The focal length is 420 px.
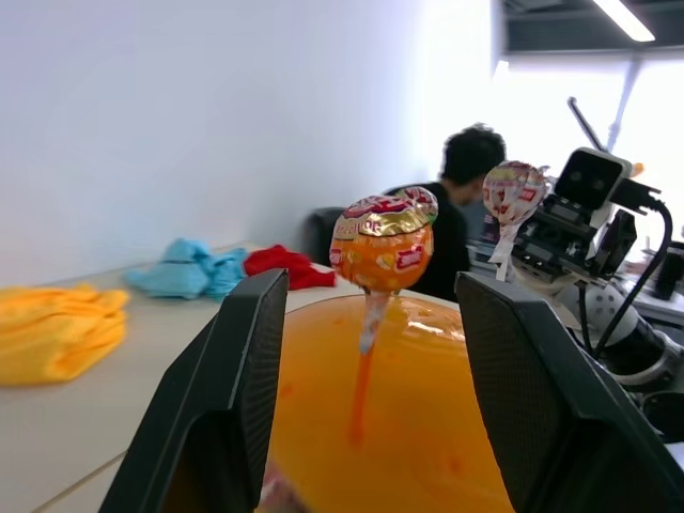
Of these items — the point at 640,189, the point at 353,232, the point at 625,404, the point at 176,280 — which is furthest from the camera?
the point at 176,280

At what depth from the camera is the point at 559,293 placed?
365mm

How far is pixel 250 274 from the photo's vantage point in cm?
75.0

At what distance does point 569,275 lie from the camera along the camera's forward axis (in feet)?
1.120

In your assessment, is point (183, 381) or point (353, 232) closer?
point (183, 381)

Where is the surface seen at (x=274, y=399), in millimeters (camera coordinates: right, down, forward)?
(-12, 26, 79)

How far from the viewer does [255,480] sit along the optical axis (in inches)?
2.67

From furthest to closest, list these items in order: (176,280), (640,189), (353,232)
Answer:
(176,280), (640,189), (353,232)

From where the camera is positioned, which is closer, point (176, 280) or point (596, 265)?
point (596, 265)

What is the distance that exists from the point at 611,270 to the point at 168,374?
1.164ft

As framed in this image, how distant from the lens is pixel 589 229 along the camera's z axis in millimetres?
324

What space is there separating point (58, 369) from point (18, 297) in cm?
10.2

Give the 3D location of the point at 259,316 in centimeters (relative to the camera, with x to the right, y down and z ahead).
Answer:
(-1.4, 1.0, 7.3)

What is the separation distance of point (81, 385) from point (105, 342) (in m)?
0.067

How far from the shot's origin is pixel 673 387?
37.5 centimetres

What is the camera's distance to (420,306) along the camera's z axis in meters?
0.190

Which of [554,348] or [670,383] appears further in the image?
[670,383]

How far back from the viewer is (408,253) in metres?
0.141

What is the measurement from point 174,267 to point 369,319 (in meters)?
0.606

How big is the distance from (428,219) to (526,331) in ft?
0.297

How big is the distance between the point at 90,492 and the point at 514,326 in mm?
347

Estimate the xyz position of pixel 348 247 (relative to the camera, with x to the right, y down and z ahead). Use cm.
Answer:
(0.4, -0.4, 14.2)

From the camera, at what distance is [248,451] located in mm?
64
